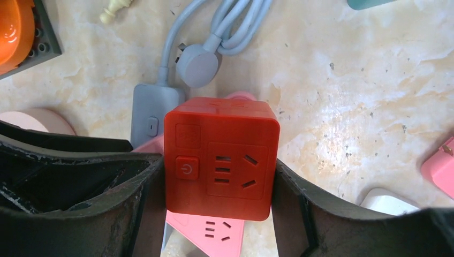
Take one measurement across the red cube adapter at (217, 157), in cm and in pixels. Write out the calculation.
Actual size ≈ 5.7 cm
Edge pixels: (165, 153), (275, 162)
Size in the image = √((275 - 165)² + (162 - 153)²) = 110 px
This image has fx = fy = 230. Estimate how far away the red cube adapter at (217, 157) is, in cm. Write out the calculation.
Distance from the camera = focal length × actual size / size in the image = 230 × 5.7 / 110 = 11.9 cm
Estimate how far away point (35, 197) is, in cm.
11.8
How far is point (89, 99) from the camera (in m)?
0.255
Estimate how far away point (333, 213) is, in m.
0.065
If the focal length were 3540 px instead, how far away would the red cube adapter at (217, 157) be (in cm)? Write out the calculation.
Distance from the camera = focal length × actual size / size in the image = 3540 × 5.7 / 110 = 183.4 cm
